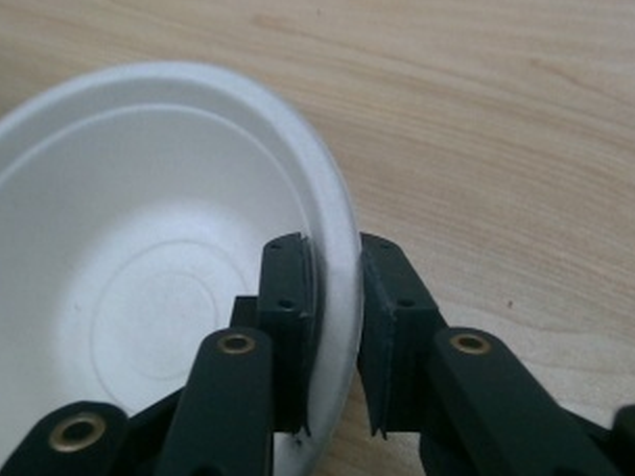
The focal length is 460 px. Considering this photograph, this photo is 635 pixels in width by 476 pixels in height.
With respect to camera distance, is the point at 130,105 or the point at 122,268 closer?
the point at 130,105

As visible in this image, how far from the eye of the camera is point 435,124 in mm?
172

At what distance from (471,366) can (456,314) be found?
8.1 cm

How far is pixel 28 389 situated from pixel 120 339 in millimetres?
28

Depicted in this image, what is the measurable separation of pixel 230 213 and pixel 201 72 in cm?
4.7

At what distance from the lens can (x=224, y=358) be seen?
2.49 inches

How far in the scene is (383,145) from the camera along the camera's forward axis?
6.73 inches

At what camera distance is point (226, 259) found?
0.484 feet

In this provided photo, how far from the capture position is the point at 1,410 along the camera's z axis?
0.11 metres

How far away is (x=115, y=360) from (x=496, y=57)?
0.18 metres

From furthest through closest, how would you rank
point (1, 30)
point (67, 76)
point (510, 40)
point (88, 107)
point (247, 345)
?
point (1, 30) > point (67, 76) > point (510, 40) > point (88, 107) > point (247, 345)

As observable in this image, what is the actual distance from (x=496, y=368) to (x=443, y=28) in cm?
16.8

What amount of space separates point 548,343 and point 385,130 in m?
0.09

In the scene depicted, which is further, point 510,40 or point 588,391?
point 510,40

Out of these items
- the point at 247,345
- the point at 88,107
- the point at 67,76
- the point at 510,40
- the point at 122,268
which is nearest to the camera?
the point at 247,345

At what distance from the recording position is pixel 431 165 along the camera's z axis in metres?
0.17

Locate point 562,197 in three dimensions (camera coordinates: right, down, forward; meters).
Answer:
(0.080, -0.013, 0.154)

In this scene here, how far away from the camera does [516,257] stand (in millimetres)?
147

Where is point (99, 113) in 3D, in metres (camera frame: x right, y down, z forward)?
(-0.064, -0.036, 0.129)

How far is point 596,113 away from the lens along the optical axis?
165mm

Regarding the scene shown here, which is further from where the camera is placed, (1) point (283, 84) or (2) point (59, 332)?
(1) point (283, 84)

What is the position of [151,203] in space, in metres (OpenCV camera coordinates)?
(-0.057, -0.012, 0.153)

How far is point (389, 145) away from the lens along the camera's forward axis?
0.559 feet
